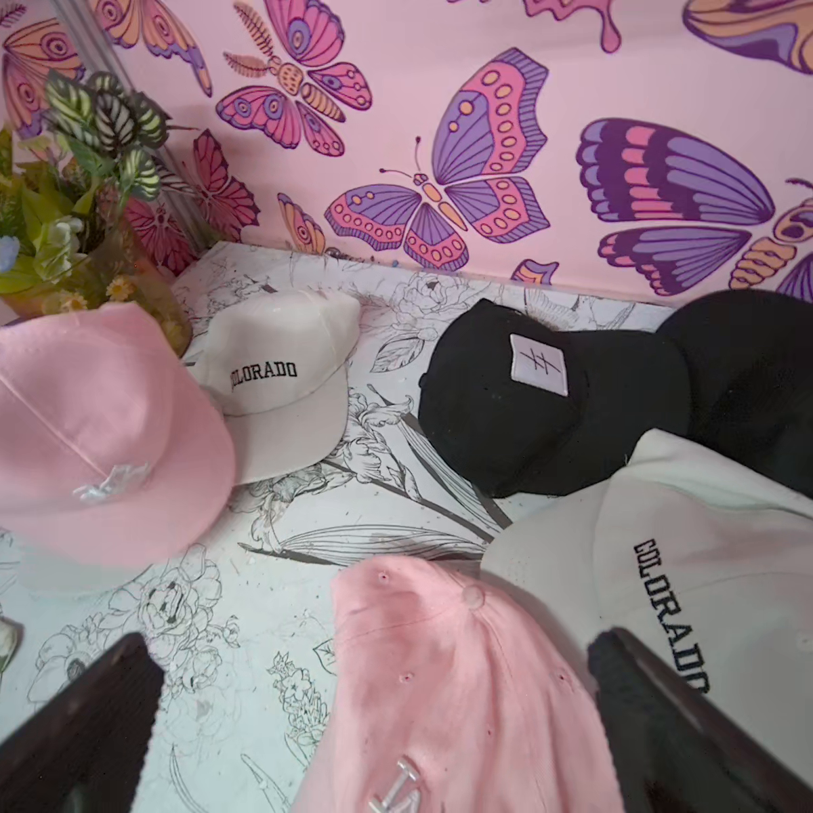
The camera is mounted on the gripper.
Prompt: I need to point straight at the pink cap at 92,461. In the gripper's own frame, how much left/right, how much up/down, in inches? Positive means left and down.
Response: (6.2, 2.2)

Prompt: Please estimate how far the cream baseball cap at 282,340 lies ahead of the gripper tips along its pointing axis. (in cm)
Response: 36.8

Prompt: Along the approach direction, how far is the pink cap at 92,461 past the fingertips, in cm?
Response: 14.9

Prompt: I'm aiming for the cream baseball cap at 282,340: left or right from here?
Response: left

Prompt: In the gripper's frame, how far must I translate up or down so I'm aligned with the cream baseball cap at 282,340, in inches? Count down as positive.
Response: 2.6

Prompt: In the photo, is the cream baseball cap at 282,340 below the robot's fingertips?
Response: no

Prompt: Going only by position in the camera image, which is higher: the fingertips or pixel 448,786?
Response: the fingertips

